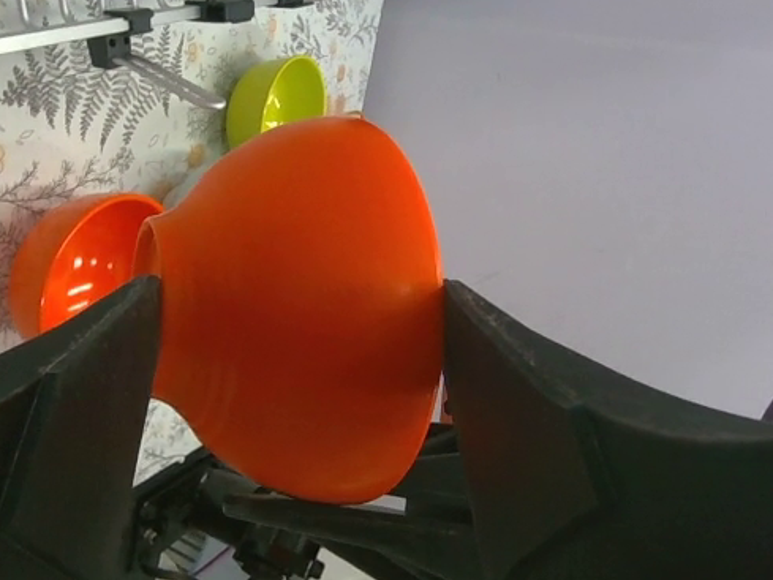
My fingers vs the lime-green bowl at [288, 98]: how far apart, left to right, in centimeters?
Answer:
1.3 cm left.
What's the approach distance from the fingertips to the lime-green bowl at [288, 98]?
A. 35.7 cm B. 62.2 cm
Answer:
A
